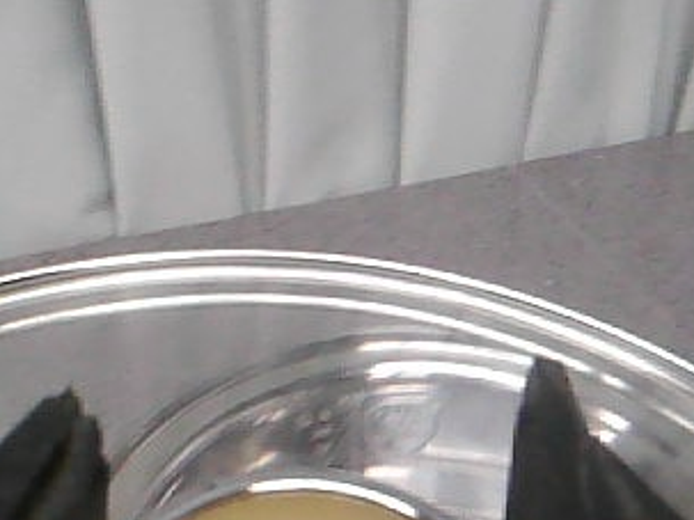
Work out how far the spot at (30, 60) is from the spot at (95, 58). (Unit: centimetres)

Approximately 3 centimetres.

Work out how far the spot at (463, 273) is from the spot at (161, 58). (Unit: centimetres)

Approximately 22 centimetres.

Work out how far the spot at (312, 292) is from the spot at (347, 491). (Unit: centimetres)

Approximately 11 centimetres.

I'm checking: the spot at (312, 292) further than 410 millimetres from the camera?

No

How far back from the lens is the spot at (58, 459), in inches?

I'd say 4 inches.

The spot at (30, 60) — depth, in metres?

About 0.60 metres.

